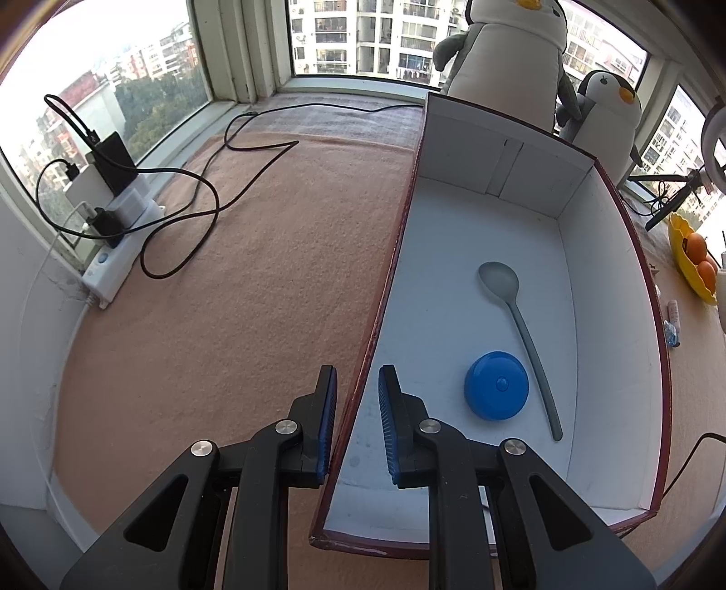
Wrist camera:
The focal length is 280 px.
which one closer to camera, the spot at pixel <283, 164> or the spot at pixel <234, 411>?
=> Depth-wise, of the spot at pixel <283, 164> and the spot at pixel <234, 411>, the nearer is the spot at pixel <234, 411>.
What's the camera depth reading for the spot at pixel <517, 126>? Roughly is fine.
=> The distance from the camera to the spot at pixel <517, 126> is 19 cm.
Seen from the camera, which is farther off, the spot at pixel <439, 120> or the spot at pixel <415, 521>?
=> Between the spot at pixel <415, 521> and the spot at pixel <439, 120>, the one that lies farther from the camera is the spot at pixel <439, 120>.
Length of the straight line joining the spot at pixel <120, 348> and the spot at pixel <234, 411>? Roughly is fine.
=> The distance from the spot at pixel <120, 348> to the spot at pixel <234, 411> is 14 cm.
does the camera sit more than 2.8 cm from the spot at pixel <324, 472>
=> Yes
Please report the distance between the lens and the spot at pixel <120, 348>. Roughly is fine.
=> From where the picture was taken, the spot at pixel <120, 348> is about 19 cm away.
